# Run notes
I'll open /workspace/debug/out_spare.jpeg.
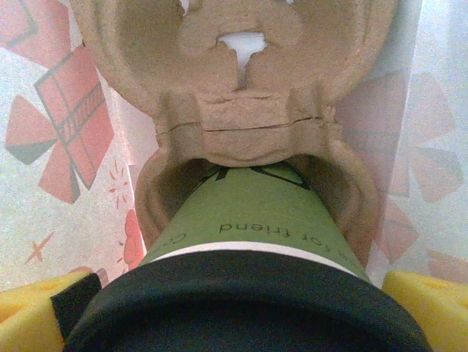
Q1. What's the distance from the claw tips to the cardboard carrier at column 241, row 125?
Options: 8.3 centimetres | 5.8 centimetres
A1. 5.8 centimetres

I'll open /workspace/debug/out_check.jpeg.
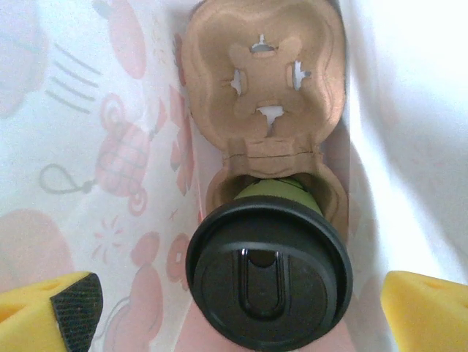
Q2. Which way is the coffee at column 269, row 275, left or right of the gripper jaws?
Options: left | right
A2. right

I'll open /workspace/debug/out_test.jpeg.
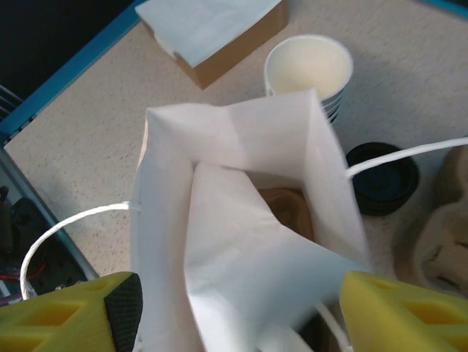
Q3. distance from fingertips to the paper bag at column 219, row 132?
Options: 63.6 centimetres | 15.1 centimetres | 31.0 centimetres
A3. 15.1 centimetres

